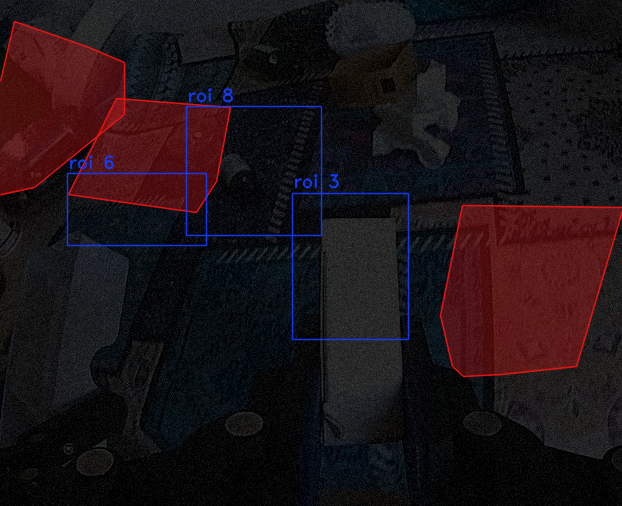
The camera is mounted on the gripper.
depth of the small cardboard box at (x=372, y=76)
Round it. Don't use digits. forty-four centimetres
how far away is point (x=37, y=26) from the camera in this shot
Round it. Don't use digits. fifty-four centimetres
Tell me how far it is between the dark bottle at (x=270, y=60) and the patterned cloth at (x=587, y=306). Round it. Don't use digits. forty-six centimetres
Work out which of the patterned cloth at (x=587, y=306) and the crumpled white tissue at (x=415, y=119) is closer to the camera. the patterned cloth
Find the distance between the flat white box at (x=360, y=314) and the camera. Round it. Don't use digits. eleven centimetres
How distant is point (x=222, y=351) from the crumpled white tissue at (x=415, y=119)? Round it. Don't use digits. twenty-four centimetres
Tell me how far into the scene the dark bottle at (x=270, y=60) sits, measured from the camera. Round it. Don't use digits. fifty-six centimetres
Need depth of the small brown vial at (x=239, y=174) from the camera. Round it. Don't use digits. forty-four centimetres
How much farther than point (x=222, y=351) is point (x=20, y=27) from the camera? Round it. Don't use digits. sixteen centimetres
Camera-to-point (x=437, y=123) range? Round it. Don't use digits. forty-two centimetres
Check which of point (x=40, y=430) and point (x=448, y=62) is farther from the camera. point (x=448, y=62)
